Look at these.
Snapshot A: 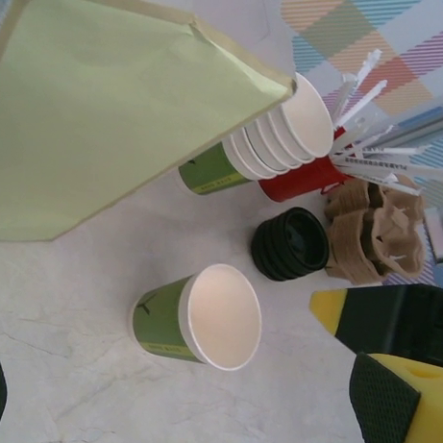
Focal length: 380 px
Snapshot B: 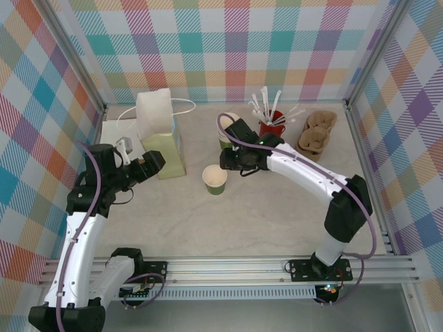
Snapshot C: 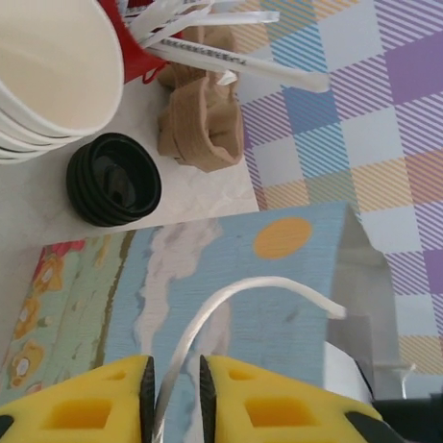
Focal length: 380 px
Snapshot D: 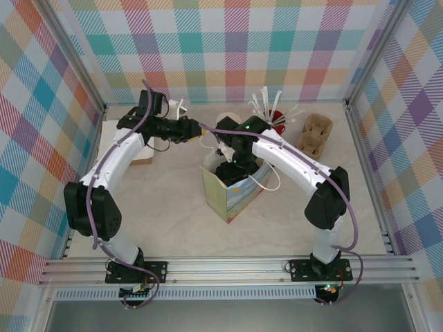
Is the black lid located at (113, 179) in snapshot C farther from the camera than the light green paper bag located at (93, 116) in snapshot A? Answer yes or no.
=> yes
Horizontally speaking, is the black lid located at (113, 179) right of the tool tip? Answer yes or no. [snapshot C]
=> no
